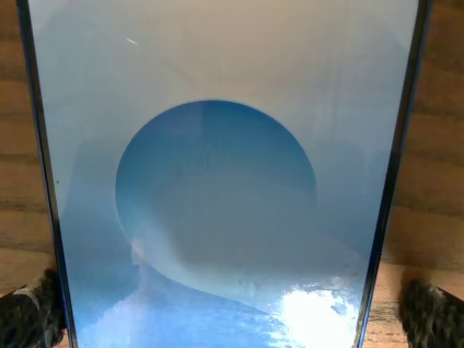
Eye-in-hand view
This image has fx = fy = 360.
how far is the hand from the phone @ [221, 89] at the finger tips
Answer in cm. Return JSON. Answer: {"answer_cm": 5.7}
